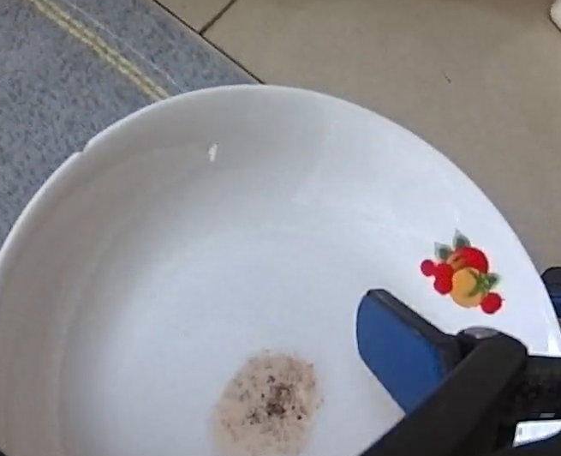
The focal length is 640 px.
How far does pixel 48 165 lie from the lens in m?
0.198

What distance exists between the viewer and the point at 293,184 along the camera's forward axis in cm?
17.8

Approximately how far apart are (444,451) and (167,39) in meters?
0.203

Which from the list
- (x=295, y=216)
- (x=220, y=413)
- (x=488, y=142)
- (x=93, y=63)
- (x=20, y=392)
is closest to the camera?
(x=20, y=392)

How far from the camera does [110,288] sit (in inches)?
5.79

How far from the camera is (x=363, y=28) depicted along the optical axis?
0.294 metres

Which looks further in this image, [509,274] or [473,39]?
[473,39]

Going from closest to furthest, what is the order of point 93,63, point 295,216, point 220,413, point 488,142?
1. point 220,413
2. point 295,216
3. point 93,63
4. point 488,142

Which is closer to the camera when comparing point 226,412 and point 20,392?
point 20,392

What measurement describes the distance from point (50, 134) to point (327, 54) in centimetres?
13.1

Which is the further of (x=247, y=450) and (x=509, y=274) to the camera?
(x=509, y=274)

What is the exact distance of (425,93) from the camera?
29.4cm

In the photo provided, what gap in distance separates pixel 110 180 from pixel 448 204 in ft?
0.345

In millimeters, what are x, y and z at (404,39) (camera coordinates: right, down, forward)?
(64, -91, 304)

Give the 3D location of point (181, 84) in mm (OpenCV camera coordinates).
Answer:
(-37, -53, 231)

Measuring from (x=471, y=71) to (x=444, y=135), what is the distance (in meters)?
0.055

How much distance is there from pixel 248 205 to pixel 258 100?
0.028 m

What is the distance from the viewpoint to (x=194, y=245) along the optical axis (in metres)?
0.161

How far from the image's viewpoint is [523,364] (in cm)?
9.3

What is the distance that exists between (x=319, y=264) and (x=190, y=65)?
10.3 centimetres

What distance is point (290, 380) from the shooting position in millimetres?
168

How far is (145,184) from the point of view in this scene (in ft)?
0.503

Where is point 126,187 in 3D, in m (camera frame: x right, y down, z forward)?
(-0.037, -0.009, 0.149)
